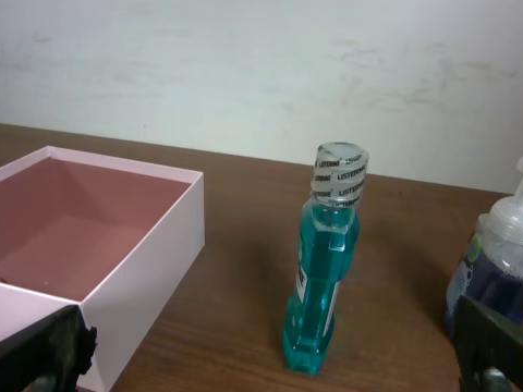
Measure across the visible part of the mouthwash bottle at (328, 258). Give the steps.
Actual span ≈ 3.3 cm
Endpoints: (298, 254), (351, 262)
Span in the image = sqrt((351 - 298)^2 + (262 - 254)^2) = 54 px
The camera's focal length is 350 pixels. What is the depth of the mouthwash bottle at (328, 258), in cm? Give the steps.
Depth = focal length * actual span / span in the image = 350 * 3.3 / 54 = 21.4 cm
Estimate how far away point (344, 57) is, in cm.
53.6
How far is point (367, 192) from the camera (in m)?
0.557
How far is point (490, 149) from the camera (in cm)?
55.5
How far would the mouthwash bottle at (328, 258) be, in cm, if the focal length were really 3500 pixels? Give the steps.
Depth = focal length * actual span / span in the image = 3500 * 3.3 / 54 = 213.9 cm
